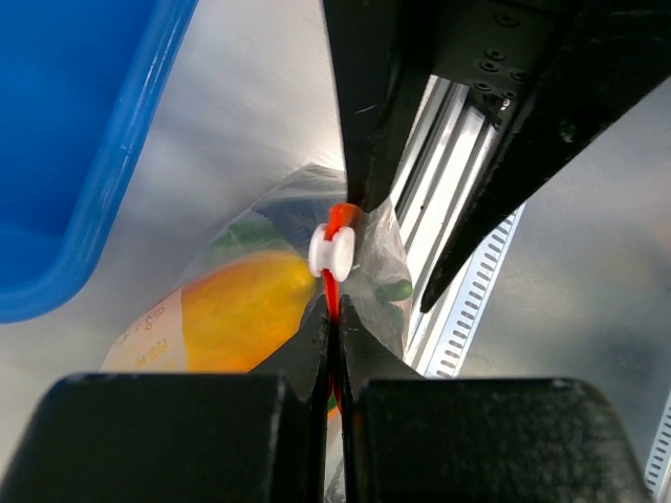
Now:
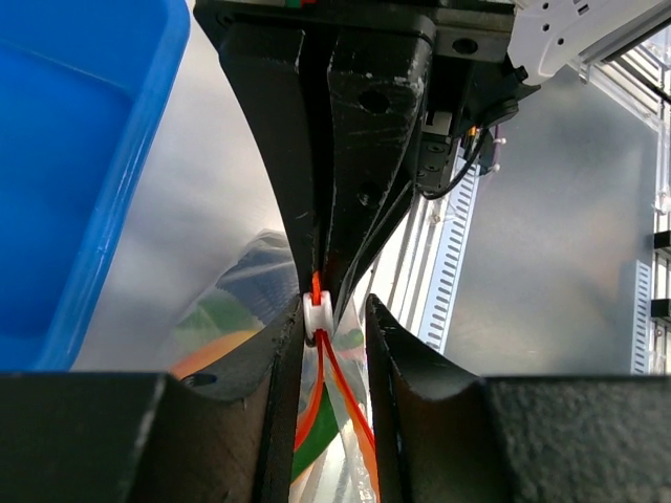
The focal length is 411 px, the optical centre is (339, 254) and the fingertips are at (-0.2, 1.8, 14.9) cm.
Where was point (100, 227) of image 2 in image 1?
[124, 123]
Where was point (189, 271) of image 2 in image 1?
[224, 191]
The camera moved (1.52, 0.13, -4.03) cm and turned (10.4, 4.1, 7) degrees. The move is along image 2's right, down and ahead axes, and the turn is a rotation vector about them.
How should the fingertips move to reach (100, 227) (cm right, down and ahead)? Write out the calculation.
Match in image 1: (124, 123)
Lens distortion: small
With the camera's turn undone = (124, 123) rotated by (-10.4, -4.1, -7) degrees = (83, 226)
Parallax in x = 83 − 100 = -17 px
Pixels from centre = 83 − 339 = -256 px
Depth = (focal length × move right − pixels from centre × move ahead) ÷ parallax = (411 × 1.52 − (-256) × (-4.03)) ÷ (-17) = (624.72 − 1031.68) ÷ (-17) = -406.96 ÷ (-17) = 23.9 cm
Right of the camera ≈ -14.1 cm
Down from the camera ≈ -1.6 cm
Offset = (right, down, depth) − fingertips = (-14.1, -1.6, 23.9) − (-0.2, 1.8, 14.9) = (-13.9, -3.4, 9.0) cm
Would closing now pinch that exact spot? no
